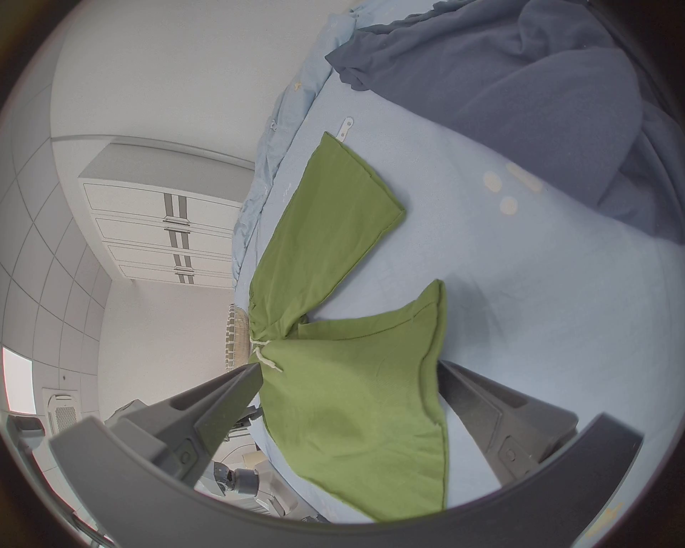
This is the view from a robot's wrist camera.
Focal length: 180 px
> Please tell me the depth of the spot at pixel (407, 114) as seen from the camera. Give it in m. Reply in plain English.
Measured from the camera, the spot at pixel (407, 114) is 0.142 m away.
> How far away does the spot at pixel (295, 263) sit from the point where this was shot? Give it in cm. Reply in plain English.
The spot at pixel (295, 263) is at a depth of 29.3 cm.
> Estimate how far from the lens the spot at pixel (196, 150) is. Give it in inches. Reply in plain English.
The distance between the lens and the spot at pixel (196, 150) is 44.8 in.
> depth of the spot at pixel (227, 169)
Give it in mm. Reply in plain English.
From the viewpoint of this photo, the spot at pixel (227, 169) is 1321 mm away.
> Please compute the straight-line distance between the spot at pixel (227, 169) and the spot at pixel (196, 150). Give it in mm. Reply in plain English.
In the real scene, the spot at pixel (227, 169) and the spot at pixel (196, 150) are separated by 342 mm, point to point.
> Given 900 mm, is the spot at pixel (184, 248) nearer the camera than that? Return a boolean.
False
